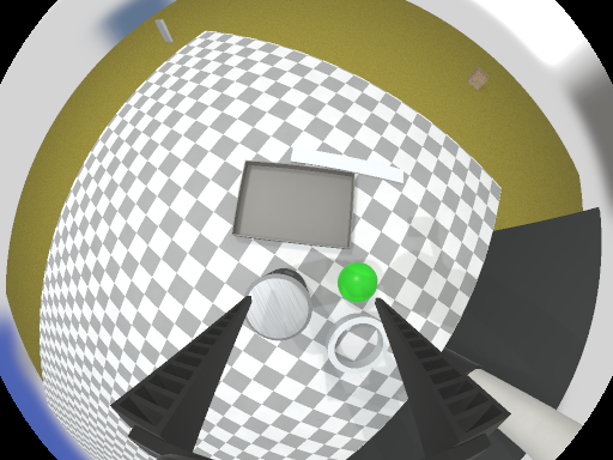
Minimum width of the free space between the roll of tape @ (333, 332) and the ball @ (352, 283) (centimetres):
2.4
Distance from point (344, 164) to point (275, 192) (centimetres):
11.9
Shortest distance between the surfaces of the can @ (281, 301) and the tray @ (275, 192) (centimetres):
3.8
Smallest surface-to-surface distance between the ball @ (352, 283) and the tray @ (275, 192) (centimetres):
2.1
